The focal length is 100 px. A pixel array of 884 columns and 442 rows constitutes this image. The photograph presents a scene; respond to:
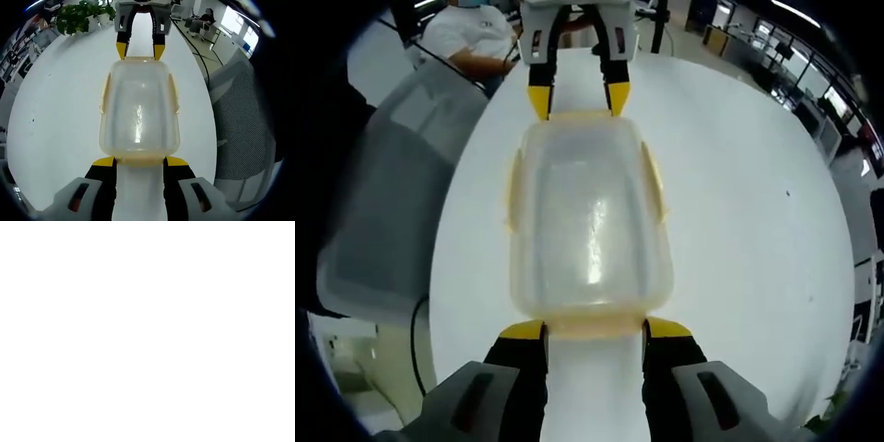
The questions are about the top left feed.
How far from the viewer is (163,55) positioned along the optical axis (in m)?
0.289

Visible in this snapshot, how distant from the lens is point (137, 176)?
0.513 feet

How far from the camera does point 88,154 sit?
0.543 ft

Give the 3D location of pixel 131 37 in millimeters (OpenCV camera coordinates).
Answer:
(-58, -320, 336)

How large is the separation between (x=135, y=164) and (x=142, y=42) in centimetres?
40.5

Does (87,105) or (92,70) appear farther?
(92,70)

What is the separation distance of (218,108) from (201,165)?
0.177m

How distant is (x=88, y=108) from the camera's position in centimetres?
20.3

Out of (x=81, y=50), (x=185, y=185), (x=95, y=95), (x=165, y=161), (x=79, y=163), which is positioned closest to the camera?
(x=185, y=185)

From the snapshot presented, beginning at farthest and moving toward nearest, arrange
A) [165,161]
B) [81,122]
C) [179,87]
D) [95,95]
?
[179,87] → [95,95] → [81,122] → [165,161]

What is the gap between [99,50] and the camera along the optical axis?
29.6 centimetres

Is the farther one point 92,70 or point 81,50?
point 81,50

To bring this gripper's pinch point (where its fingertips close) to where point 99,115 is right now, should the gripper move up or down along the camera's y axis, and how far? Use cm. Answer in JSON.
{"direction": "up", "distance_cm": 4.2}

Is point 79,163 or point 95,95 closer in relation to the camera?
point 79,163

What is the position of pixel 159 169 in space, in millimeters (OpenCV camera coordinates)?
(28, 112, 164)

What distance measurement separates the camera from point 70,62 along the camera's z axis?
0.271m

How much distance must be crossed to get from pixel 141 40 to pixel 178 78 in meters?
0.236

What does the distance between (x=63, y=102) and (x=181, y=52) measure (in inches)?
17.15

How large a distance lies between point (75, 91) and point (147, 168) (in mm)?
266

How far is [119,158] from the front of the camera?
0.334 ft

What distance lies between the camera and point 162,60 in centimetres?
27.8

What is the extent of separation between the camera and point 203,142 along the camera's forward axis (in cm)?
18.7

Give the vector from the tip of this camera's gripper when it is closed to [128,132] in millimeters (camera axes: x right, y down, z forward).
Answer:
(-27, -13, 41)

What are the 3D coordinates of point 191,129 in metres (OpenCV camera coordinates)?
(0.103, 0.040, 0.199)

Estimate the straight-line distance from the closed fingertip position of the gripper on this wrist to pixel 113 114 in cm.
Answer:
8.7

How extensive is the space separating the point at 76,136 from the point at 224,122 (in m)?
0.388

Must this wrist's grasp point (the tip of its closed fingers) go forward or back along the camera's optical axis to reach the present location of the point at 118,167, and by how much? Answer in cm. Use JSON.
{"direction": "forward", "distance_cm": 3.7}
